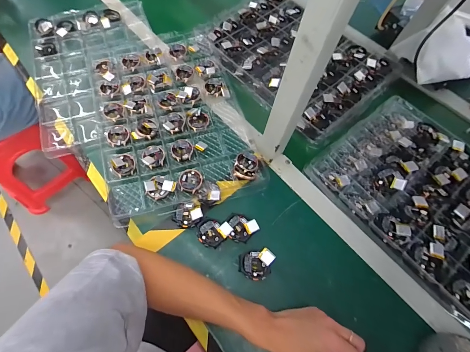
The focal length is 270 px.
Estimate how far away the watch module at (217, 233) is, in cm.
47.4
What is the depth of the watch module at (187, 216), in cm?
48.6
